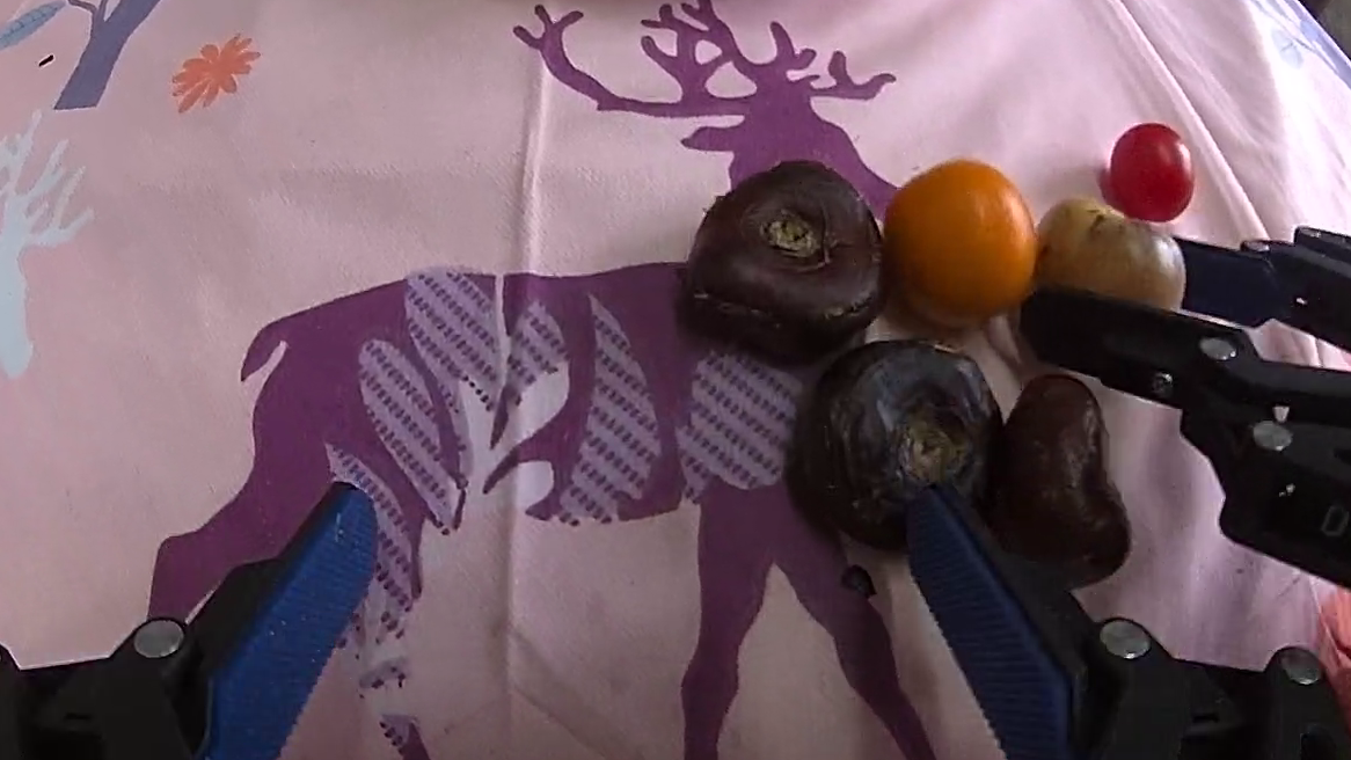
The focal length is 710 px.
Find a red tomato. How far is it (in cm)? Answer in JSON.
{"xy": [1149, 167], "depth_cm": 16.8}
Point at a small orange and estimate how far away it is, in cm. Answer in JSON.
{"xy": [956, 231], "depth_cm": 13.9}
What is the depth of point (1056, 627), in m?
0.071
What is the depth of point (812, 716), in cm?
11.4
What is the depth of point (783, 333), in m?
0.138
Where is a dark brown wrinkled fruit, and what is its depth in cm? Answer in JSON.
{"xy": [782, 277], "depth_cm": 13.6}
